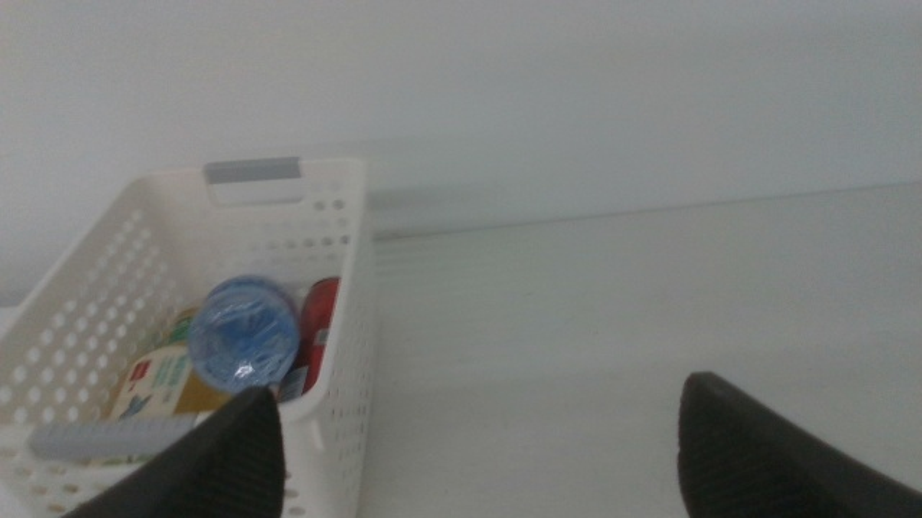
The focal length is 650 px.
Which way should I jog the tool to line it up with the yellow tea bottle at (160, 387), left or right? Left
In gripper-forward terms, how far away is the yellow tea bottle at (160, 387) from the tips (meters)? Approx. 0.258 metres
